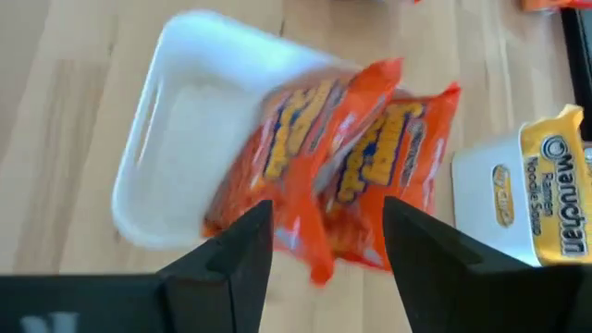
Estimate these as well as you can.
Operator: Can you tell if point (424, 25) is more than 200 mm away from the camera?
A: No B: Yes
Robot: B: Yes
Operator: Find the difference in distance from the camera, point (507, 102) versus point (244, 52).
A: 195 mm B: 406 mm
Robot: A: 195 mm
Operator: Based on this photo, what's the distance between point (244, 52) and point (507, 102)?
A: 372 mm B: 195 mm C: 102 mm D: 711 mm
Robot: A: 372 mm
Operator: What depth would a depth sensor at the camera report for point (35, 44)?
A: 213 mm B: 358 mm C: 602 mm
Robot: A: 213 mm
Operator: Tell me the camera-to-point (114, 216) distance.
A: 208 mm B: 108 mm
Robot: A: 208 mm
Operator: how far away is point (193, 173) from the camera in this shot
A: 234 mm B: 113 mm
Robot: A: 234 mm
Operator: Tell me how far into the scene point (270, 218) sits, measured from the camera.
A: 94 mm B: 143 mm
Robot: A: 94 mm
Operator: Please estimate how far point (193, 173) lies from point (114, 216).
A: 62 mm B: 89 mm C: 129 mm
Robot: A: 62 mm
